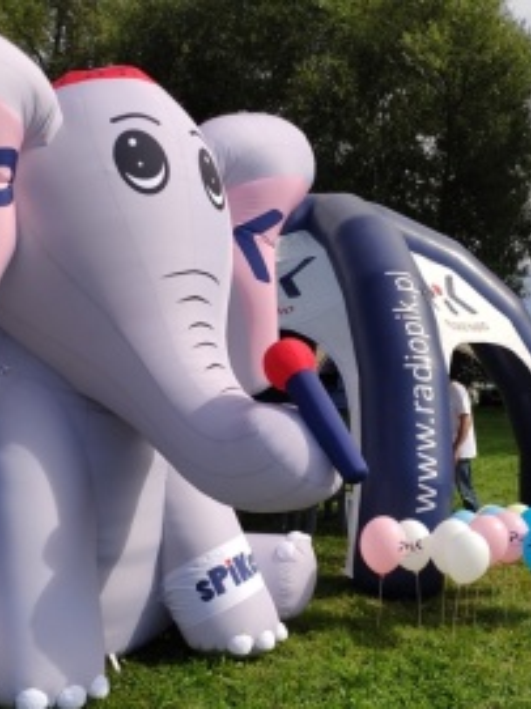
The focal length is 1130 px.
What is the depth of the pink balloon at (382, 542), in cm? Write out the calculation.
Endpoints: (382, 515), (382, 576)
Real size ≈ 35.2 cm
Size in the image = 576 - 515 = 61 px
Depth = focal length * real size / size in the image = 1130 * 35.2 / 61 = 652.1 cm
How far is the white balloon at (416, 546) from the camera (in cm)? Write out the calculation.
Endpoints: (413, 519), (414, 574)
Real size ≈ 32.0 cm
Size in the image = sqrt((414 - 413)^2 + (574 - 519)^2) = 55 px
Depth = focal length * real size / size in the image = 1130 * 32.0 / 55 = 657.5 cm
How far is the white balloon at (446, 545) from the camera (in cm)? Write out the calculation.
Endpoints: (459, 520), (438, 569)
Real size ≈ 30.1 cm
Size in the image = sqrt((459 - 438)^2 + (569 - 520)^2) = 53 px
Depth = focal length * real size / size in the image = 1130 * 30.1 / 53 = 641.8 cm
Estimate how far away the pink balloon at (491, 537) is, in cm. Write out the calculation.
Endpoints: (477, 514), (502, 559)
Real size ≈ 30.3 cm
Size in the image = sqrt((502 - 477)^2 + (559 - 514)^2) = 51 px
Depth = focal length * real size / size in the image = 1130 * 30.3 / 51 = 671.4 cm
